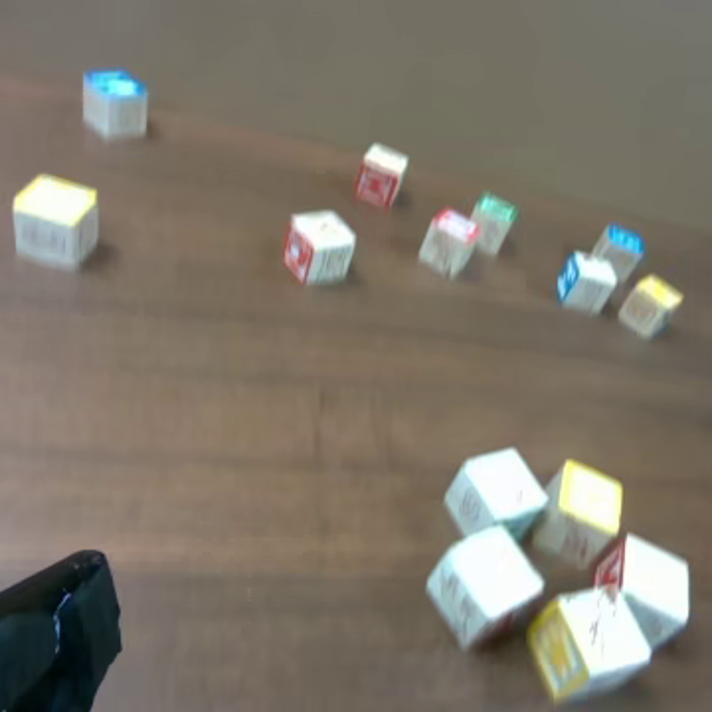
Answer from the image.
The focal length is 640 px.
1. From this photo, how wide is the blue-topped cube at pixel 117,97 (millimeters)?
about 43mm
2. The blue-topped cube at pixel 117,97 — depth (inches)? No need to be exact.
about 17in
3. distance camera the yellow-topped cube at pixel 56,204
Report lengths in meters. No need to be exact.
about 0.32m
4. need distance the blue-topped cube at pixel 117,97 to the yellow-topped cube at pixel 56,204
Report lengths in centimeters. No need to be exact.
about 14cm
